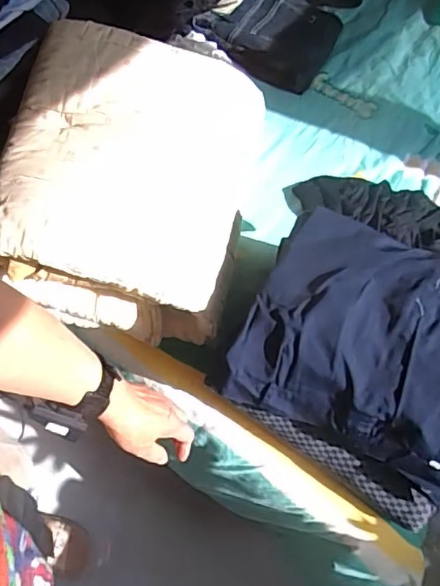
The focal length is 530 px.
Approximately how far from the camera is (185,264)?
33.61 inches

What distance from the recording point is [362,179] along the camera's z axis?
113.5 cm

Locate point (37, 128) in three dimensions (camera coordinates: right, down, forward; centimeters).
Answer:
(-32.0, -29.1, 86.9)

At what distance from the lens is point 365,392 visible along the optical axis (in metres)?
0.794

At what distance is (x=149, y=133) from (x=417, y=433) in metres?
0.599

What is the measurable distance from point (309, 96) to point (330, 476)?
2.649ft

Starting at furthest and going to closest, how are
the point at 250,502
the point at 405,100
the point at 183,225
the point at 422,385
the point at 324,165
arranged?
the point at 405,100, the point at 324,165, the point at 250,502, the point at 183,225, the point at 422,385

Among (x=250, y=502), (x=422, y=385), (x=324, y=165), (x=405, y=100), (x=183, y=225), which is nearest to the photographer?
(x=422, y=385)

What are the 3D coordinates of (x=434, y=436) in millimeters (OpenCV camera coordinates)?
(265, 177, 769)

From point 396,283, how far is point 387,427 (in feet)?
0.643

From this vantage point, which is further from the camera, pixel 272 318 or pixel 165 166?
pixel 165 166

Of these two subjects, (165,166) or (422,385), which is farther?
(165,166)

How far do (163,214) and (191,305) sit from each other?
16.0 cm

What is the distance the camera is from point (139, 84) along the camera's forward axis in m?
0.906

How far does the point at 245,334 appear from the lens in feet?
2.566

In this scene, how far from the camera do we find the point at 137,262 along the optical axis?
81.9cm

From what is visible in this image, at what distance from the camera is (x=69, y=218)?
2.620ft

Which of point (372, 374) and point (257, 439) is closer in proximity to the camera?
point (372, 374)

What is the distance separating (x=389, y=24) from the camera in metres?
1.363

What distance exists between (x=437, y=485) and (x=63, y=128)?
773mm

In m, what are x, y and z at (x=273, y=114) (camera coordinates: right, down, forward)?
(0.116, -0.408, 1.202)

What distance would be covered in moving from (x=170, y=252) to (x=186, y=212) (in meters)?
0.081

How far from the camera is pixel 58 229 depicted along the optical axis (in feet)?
2.590
